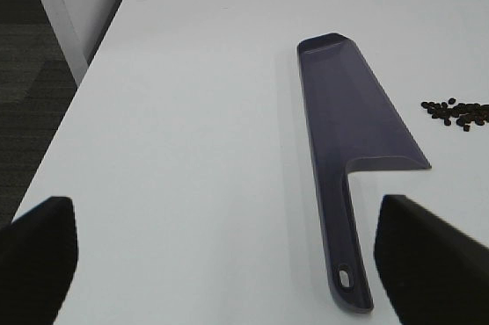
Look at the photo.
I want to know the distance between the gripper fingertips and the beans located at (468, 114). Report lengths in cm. roughly 43 centimetres
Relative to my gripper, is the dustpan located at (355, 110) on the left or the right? right
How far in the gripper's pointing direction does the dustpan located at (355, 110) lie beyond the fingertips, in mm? 344 millimetres forward.
